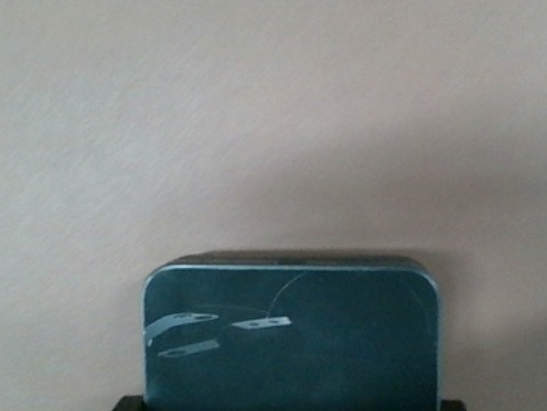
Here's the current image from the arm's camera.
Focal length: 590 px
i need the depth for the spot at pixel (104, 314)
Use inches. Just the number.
6.9
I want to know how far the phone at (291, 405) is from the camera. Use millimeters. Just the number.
146
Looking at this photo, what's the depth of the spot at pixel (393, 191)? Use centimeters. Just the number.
16.3
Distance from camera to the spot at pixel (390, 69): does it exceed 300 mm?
Nope.
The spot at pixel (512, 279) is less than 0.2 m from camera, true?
Yep.
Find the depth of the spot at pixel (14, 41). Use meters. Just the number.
0.175
